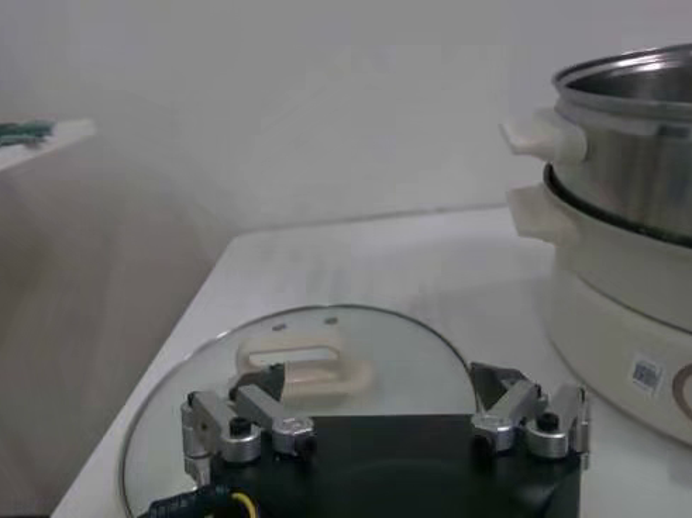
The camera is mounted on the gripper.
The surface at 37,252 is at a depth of 78.0 cm.
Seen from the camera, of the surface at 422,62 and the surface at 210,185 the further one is the surface at 210,185.
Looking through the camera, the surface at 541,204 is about 34.2 cm away.
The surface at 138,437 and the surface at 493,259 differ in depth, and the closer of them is the surface at 138,437.
